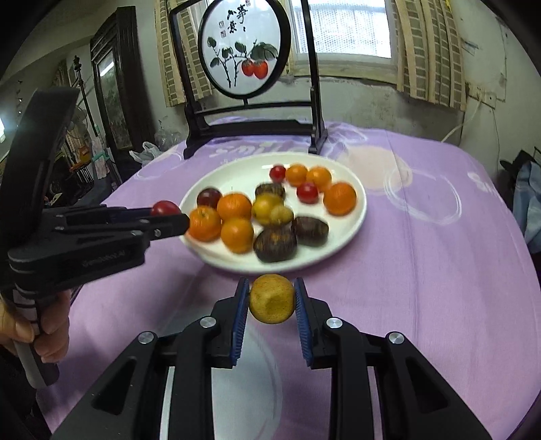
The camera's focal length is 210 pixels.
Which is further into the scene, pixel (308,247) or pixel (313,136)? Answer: pixel (313,136)
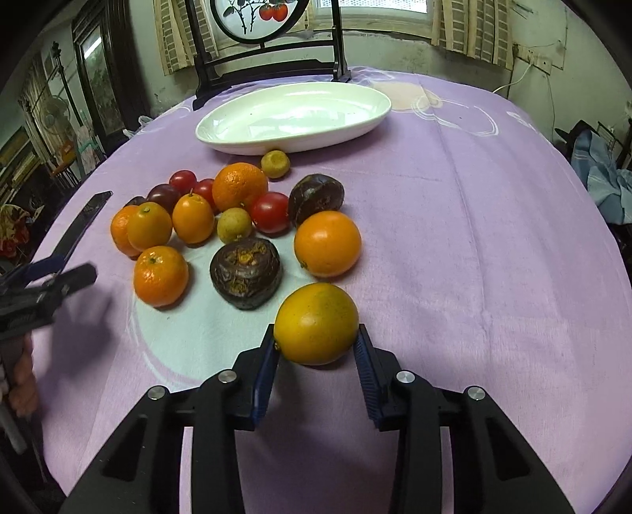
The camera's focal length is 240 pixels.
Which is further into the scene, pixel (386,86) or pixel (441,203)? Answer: pixel (386,86)
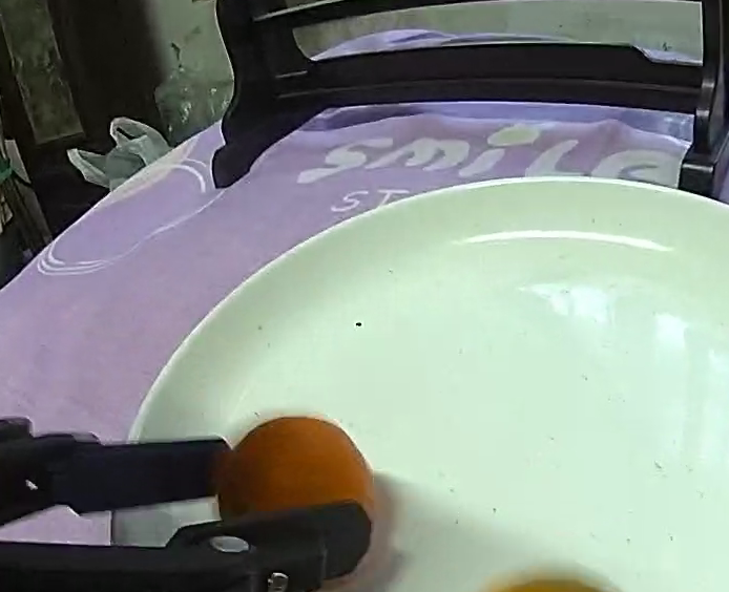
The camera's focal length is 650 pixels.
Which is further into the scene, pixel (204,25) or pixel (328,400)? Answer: pixel (204,25)
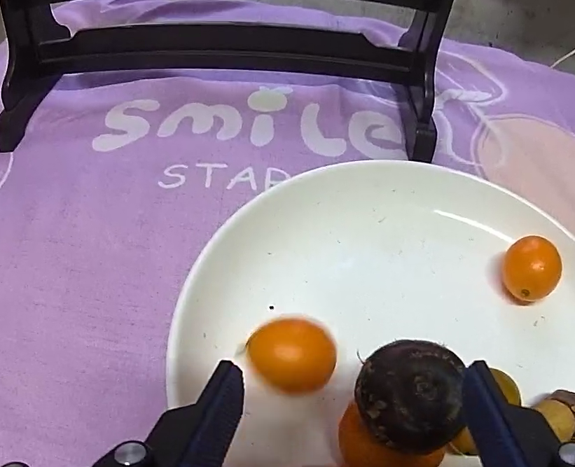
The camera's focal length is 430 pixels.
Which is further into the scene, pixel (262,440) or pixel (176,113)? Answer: pixel (176,113)
